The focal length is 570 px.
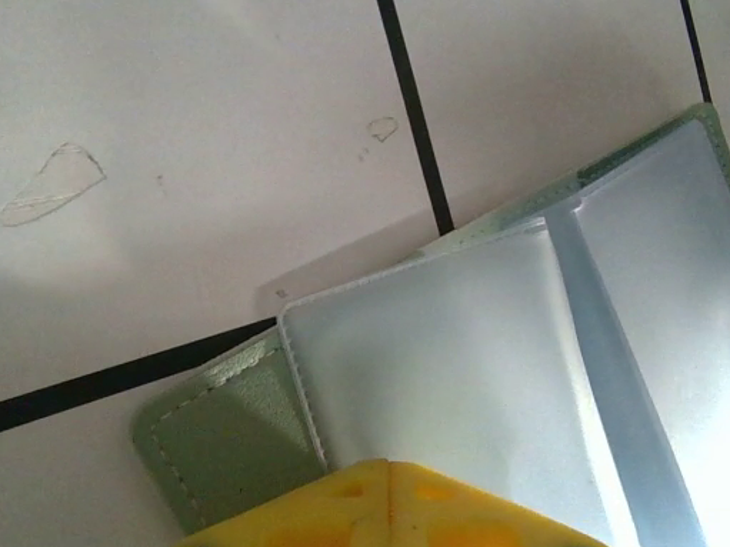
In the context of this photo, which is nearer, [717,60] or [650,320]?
[650,320]

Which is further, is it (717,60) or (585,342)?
(717,60)

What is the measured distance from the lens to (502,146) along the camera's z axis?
0.398 feet

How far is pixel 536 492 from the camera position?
0.11 m

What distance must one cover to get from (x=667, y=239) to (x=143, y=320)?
0.11m

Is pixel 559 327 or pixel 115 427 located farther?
pixel 559 327

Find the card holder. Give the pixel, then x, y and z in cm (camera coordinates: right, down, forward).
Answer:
(492, 354), at (2.4, 1.5, 10.5)

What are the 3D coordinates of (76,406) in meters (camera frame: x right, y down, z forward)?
(-0.041, 0.019, 0.080)

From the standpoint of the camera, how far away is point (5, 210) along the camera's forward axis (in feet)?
0.26

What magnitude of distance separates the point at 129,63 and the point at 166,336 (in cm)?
4.3

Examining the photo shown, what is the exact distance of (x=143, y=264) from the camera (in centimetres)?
8.6

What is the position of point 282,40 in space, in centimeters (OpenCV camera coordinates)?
(-1.5, -4.1, 10.0)

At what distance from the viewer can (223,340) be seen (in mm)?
91

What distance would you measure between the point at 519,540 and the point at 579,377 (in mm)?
54

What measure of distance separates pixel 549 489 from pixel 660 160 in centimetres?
7.7

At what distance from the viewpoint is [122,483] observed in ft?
0.27

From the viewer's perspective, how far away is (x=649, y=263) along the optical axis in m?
0.12

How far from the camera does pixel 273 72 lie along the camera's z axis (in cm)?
9.9
